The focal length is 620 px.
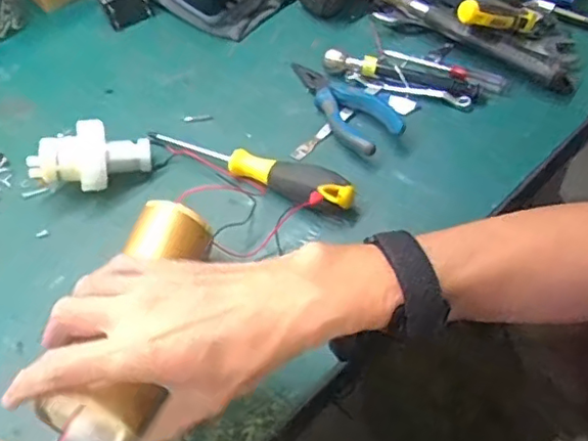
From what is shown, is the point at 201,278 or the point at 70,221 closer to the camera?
the point at 201,278

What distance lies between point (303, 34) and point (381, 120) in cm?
15.6

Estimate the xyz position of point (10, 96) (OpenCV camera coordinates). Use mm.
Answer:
(-289, -127, 632)

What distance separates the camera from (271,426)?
41.9 centimetres

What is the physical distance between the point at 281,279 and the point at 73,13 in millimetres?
488

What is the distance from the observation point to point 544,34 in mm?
581

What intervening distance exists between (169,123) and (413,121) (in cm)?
23.2

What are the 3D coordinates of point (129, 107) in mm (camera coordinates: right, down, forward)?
(-163, -112, 610)

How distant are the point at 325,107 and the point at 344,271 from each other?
25.3 centimetres

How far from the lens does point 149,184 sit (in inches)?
21.33

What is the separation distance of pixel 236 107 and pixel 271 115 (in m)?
0.036

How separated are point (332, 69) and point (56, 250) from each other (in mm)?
298

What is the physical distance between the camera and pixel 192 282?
36.5 centimetres

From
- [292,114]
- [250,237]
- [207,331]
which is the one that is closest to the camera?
[207,331]

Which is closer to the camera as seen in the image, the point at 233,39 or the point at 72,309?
the point at 72,309

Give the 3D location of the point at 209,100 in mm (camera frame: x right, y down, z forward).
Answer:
(-83, -118, 602)

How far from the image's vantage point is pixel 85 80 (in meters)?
0.633

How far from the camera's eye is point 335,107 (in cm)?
56.7

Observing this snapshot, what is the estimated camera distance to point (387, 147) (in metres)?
0.533

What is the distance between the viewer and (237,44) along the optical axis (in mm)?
642

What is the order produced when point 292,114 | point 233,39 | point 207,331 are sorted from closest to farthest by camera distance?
point 207,331 → point 292,114 → point 233,39

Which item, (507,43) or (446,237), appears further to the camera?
(507,43)

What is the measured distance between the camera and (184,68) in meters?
0.631
